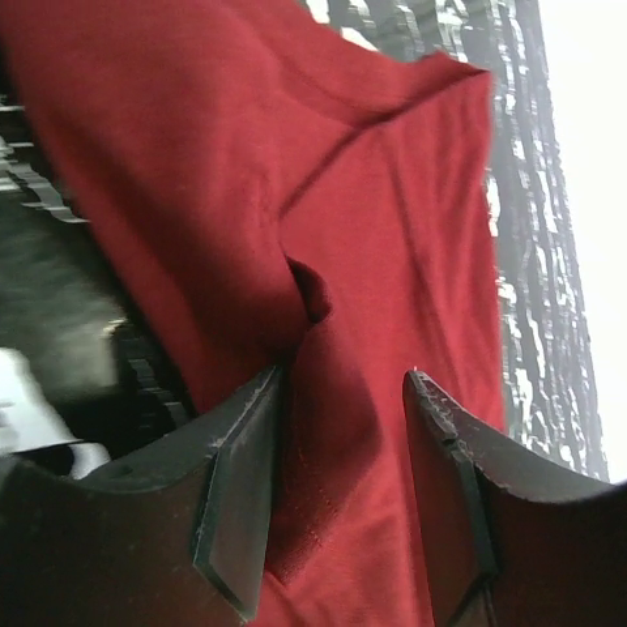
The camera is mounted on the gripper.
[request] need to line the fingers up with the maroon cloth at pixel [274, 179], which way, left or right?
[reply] left
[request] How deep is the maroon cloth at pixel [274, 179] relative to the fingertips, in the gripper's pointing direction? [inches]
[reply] 2.2 in
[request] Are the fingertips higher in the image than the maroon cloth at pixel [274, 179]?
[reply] no
